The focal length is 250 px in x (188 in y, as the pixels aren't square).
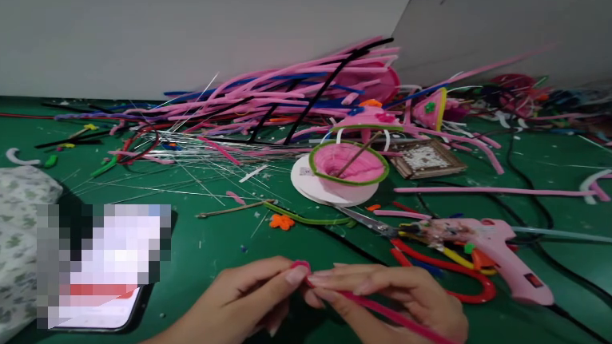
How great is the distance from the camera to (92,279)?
0.25 m

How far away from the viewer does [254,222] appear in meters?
0.29

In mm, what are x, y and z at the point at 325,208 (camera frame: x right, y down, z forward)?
(24, 62, 325)

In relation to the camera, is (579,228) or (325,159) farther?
(579,228)

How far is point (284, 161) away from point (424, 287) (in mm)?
269

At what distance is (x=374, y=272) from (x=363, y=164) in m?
0.21

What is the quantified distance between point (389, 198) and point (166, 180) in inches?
12.23

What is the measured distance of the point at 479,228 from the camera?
0.30 m

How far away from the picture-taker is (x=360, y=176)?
0.35 m

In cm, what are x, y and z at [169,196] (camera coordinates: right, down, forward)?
(-17.6, 4.2, 29.7)

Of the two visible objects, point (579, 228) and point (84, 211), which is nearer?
point (84, 211)

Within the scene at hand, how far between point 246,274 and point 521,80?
0.77 m

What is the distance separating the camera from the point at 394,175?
0.41 m

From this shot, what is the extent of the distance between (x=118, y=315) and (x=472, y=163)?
21.40 inches

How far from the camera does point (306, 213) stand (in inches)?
12.48

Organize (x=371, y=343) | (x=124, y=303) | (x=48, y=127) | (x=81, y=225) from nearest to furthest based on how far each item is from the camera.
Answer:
(x=371, y=343) → (x=124, y=303) → (x=81, y=225) → (x=48, y=127)

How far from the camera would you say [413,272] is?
0.531 feet

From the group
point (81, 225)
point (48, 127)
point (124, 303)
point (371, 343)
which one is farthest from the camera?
point (48, 127)

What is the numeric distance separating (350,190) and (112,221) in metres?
0.31

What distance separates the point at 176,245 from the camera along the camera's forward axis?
256 mm

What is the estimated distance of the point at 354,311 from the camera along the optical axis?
0.563 ft

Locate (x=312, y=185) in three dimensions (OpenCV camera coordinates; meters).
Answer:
(0.008, 0.024, 0.344)

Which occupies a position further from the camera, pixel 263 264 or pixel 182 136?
pixel 182 136
